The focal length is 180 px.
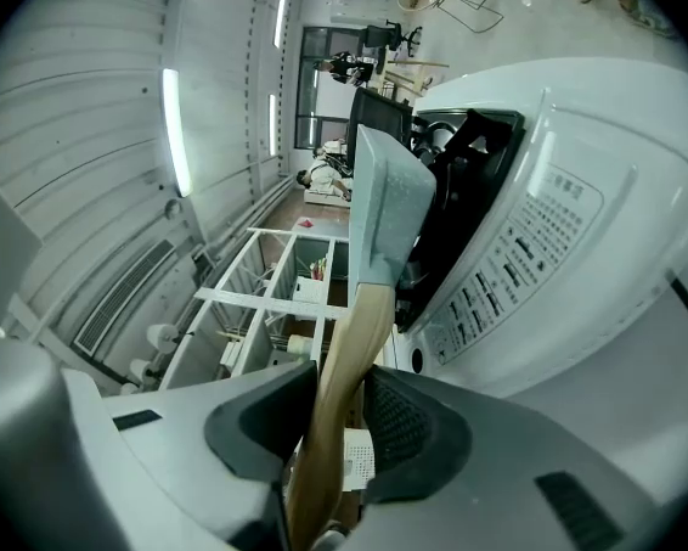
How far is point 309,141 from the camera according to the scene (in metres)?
4.051

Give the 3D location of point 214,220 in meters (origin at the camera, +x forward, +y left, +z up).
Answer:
(2.395, 1.958, 0.827)

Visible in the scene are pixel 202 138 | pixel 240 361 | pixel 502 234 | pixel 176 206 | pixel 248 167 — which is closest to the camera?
pixel 502 234

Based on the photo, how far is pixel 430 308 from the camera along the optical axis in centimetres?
14.2

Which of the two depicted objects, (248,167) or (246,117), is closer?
(246,117)

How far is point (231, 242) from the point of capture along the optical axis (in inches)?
92.29

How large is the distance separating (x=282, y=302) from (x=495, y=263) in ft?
4.227

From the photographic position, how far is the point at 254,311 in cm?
188.8

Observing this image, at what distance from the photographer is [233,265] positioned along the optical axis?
1.458 metres

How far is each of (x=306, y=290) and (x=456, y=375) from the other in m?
1.358

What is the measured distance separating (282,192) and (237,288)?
3.294 m

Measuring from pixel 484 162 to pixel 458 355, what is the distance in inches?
4.74

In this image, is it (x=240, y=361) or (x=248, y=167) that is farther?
(x=248, y=167)

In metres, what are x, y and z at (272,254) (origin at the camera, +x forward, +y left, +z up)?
(2.681, 1.078, 0.312)

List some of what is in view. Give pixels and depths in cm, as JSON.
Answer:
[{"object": "pan handle", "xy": [336, 381], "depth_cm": 8.6}]

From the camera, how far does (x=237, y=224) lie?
7.920 ft

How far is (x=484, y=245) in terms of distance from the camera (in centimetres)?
9.1

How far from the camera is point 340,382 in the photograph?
86 mm
